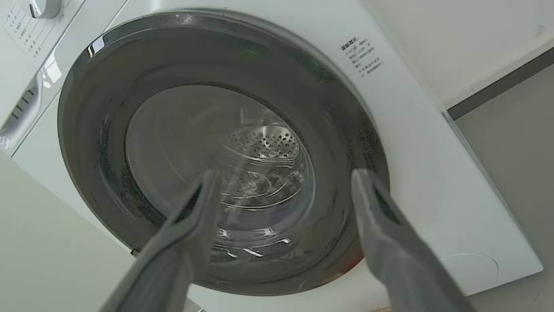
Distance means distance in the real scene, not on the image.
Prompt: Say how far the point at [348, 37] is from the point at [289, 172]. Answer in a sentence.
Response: distance from the point at [348, 37] to the point at [289, 172] is roughly 253 mm

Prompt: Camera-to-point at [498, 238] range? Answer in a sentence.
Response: The point at [498, 238] lies at roughly 513 mm from the camera.

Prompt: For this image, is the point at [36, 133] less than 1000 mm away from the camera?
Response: Yes

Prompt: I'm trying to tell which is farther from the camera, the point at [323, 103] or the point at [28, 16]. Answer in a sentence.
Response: Comparing the point at [323, 103] with the point at [28, 16], the object at greater depth is the point at [28, 16].

